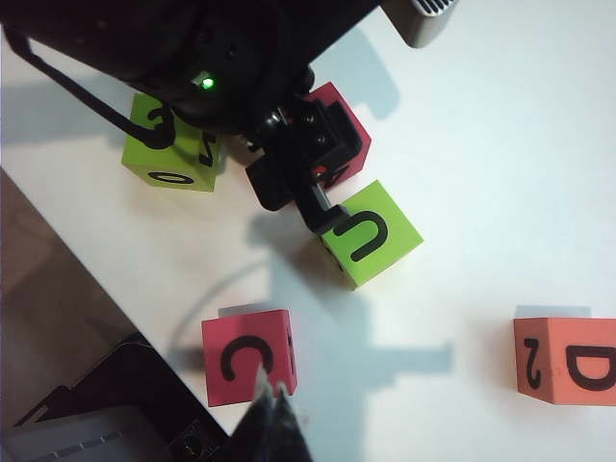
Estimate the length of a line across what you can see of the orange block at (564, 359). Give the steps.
True size: about 4.9 cm
Endpoints: (564, 318), (564, 403)
Size in the image = 403 - 318 = 85 px
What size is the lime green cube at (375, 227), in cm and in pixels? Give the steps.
True size: about 5.2 cm
Endpoints: (335, 257), (400, 209)
Size in the image = sqrt((400 - 335)^2 + (257 - 209)^2) = 81 px
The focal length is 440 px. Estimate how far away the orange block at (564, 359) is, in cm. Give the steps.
Distance from the camera = focal length * true size / size in the image = 440 * 4.9 / 85 = 25.4 cm
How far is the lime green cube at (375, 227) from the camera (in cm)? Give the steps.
Distance from the camera = focal length * true size / size in the image = 440 * 5.2 / 81 = 28.2 cm
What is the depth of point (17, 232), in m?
1.122
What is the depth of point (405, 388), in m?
0.307
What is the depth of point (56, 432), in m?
0.594
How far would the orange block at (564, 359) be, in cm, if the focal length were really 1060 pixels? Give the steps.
Distance from the camera = focal length * true size / size in the image = 1060 * 4.9 / 85 = 61.1 cm
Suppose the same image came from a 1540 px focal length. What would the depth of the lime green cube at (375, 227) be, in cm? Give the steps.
Distance from the camera = focal length * true size / size in the image = 1540 * 5.2 / 81 = 98.9 cm
